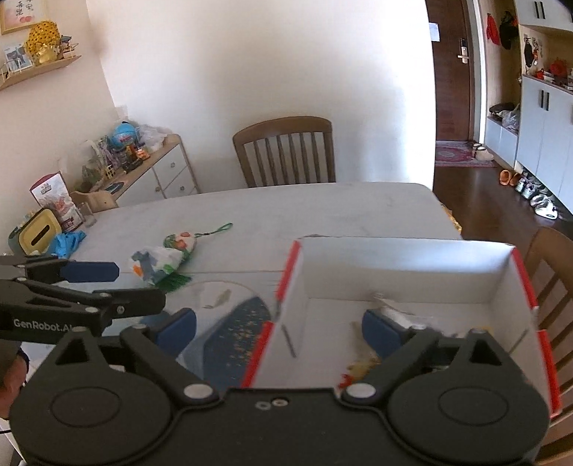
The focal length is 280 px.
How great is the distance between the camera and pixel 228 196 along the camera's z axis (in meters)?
0.706

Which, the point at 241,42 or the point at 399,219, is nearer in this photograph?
the point at 399,219

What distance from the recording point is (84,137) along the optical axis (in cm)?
102.0

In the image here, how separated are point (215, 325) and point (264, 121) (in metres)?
1.024

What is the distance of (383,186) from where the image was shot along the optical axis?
0.609 m

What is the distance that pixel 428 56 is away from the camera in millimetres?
927

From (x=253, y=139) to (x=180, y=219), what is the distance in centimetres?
67.9

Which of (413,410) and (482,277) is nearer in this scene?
(413,410)

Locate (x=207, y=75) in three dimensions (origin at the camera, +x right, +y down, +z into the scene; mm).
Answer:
(-368, -752, 1116)

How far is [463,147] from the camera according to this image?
2.439 metres

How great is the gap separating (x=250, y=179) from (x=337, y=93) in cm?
58.5

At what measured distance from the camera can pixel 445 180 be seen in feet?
6.685

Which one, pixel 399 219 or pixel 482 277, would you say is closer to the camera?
pixel 482 277

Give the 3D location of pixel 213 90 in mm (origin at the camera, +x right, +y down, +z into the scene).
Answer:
(-342, -686, 1160)

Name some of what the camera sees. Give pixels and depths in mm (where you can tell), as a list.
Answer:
- cluttered sideboard (146, 172): 1052 mm
- floral sachet (179, 245): 506 mm
- yellow tissue box (38, 232)
- white patterned packet (157, 261): 442 mm
- blue cloth (68, 243): 661 mm

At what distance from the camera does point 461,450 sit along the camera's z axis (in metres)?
0.030

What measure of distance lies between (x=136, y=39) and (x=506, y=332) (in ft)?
5.525

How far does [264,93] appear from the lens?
1158 millimetres
